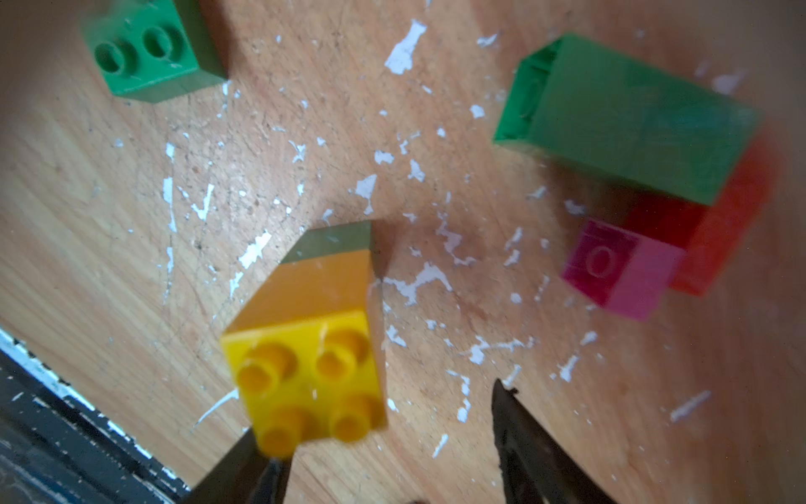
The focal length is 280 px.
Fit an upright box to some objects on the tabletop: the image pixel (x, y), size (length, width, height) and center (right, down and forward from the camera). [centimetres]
- magenta toy brick: [626, 273]; [3.0, 2.4, 2.9]; [9.4, 0.5, 12.9] cm

